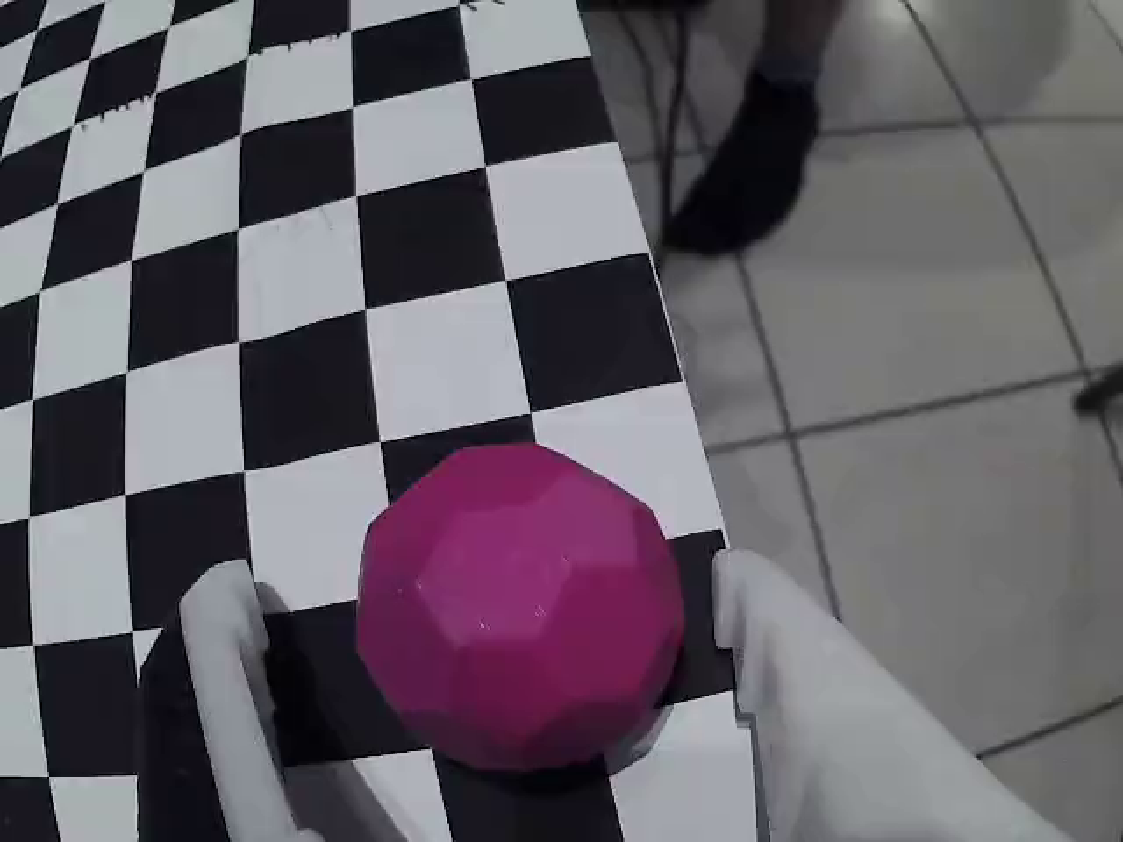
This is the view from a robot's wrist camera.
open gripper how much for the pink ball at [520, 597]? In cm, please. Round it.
3
